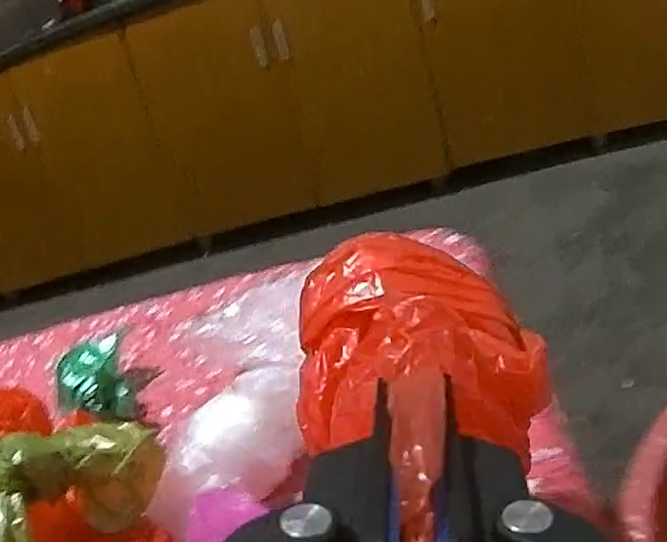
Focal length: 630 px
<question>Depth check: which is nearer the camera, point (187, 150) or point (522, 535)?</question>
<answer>point (522, 535)</answer>
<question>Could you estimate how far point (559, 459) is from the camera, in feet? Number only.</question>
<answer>0.9</answer>
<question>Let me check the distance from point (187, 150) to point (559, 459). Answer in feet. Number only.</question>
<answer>4.9</answer>
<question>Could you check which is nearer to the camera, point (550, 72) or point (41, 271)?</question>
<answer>point (550, 72)</answer>
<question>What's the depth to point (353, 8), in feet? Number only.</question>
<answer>4.7</answer>
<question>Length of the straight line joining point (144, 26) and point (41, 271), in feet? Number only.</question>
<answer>2.7</answer>
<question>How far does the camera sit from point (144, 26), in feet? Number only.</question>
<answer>4.8</answer>
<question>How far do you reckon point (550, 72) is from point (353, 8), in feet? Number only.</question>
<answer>1.7</answer>
